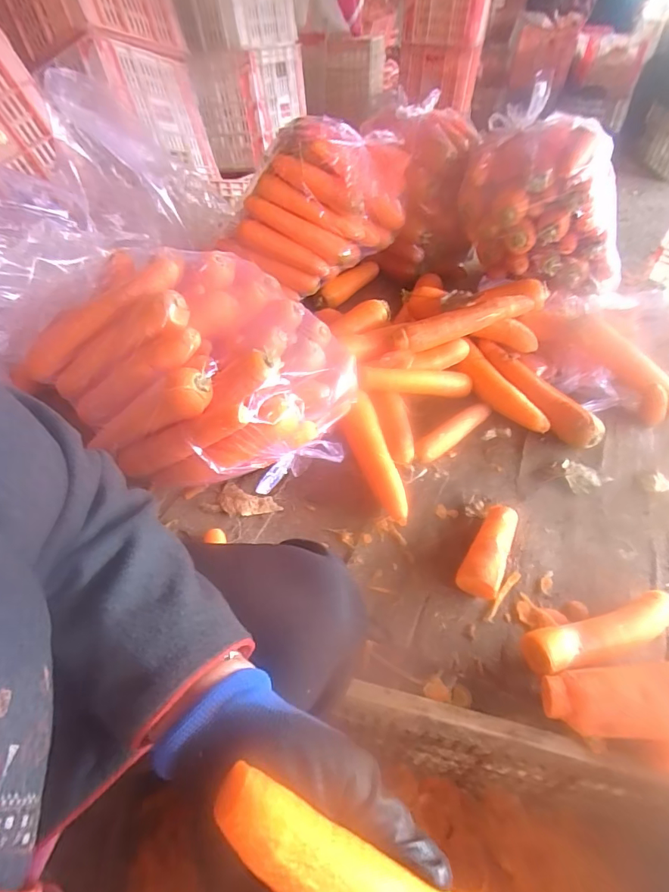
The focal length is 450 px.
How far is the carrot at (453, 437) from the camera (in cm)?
66.0
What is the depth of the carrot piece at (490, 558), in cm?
52.3
